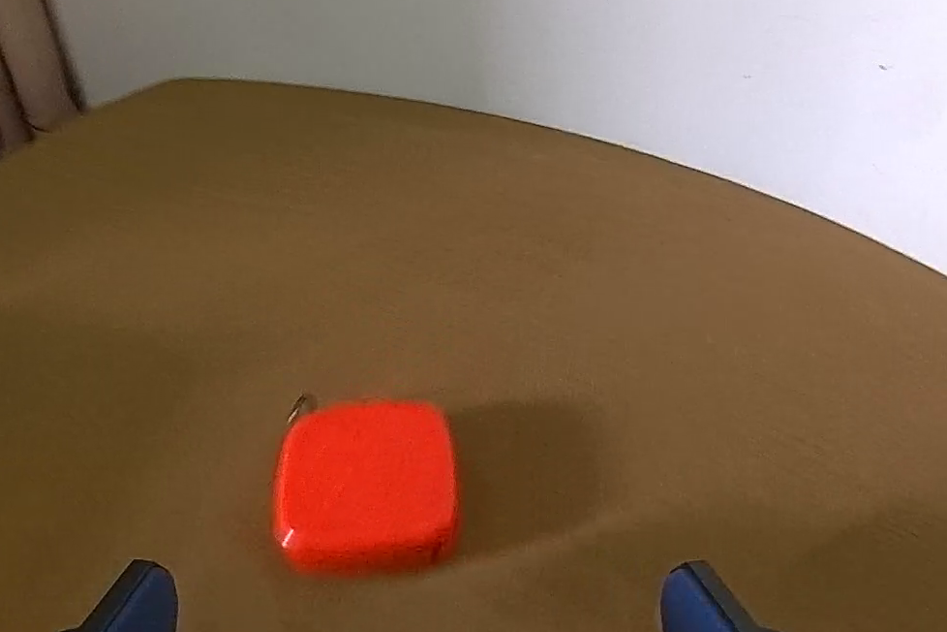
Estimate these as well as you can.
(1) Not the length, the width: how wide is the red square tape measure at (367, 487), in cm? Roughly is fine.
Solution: Approximately 5 centimeters.
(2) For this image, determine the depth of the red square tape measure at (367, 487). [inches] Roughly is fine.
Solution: That's 6 inches.
